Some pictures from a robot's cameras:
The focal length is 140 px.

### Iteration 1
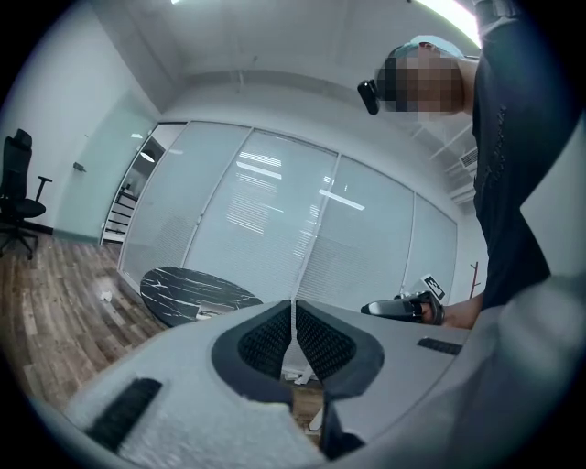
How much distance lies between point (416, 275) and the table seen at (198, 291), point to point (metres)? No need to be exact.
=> 2.0
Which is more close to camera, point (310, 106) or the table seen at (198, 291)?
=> table seen at (198, 291)

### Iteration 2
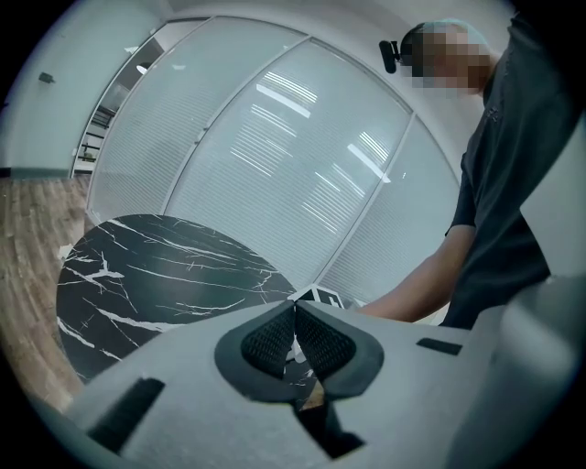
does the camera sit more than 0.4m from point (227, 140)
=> yes
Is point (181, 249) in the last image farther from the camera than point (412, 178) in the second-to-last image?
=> no
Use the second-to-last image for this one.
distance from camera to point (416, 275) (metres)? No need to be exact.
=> 1.2
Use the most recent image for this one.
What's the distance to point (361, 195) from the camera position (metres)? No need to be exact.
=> 0.8
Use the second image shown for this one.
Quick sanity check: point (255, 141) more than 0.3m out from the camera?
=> yes
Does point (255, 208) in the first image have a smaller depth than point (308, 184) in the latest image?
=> no
